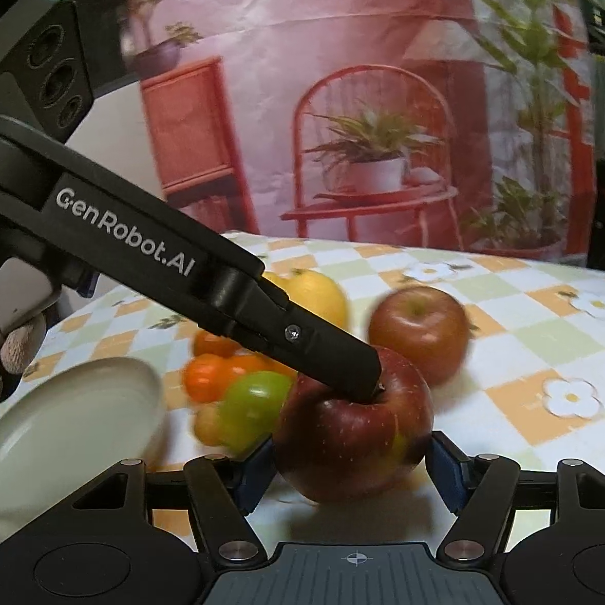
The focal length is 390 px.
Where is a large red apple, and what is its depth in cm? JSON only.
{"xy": [339, 449], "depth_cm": 11.6}
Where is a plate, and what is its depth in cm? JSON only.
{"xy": [97, 414], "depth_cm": 25.0}
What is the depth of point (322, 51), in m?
0.679
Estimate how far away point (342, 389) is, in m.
0.118
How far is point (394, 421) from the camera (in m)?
0.120
